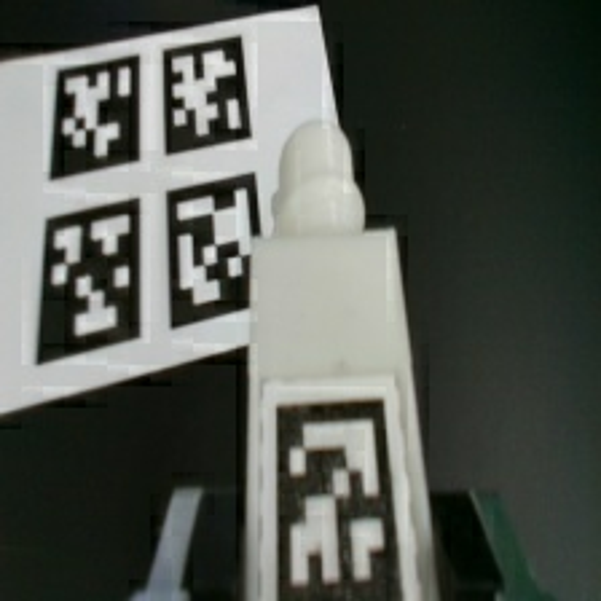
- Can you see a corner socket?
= no
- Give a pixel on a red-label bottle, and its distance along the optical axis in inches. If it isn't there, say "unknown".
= unknown
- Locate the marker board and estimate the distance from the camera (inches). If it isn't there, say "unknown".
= (148, 189), 8.9 inches
